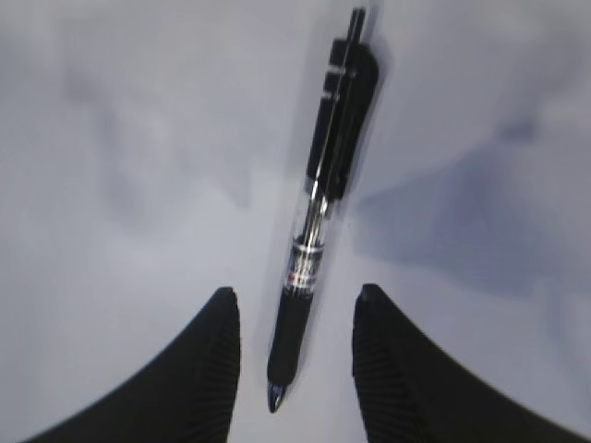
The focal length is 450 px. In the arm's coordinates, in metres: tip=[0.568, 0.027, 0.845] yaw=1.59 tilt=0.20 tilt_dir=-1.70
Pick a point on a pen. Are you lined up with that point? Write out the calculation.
Pen: at (352, 76)
Going straight down, the gripper lands at: (312, 234)
Offset right in the image ≈ 0.010 m
Offset up in the image ≈ 0.053 m
Image right, in the arm's axes = (cos(yaw), sin(yaw)) = (cos(1.59), sin(1.59)) = (-0.019, 1.000)
Image up, in the arm's axes = (-sin(yaw), cos(yaw)) = (-1.000, -0.019)
Move = offset right * image right + offset up * image up = 0.010 * (-0.019, 1.000) + 0.053 * (-1.000, -0.019) = (-0.053, 0.009) m
Target = tip + move = (0.568, 0.027) + (-0.053, 0.009) = (0.515, 0.036) m
Length of the move = sqrt((-0.053)^2 + 0.009^2) = 0.054 m
Lined up (within 0.02 m)? 0.054 >= 0.02, so no
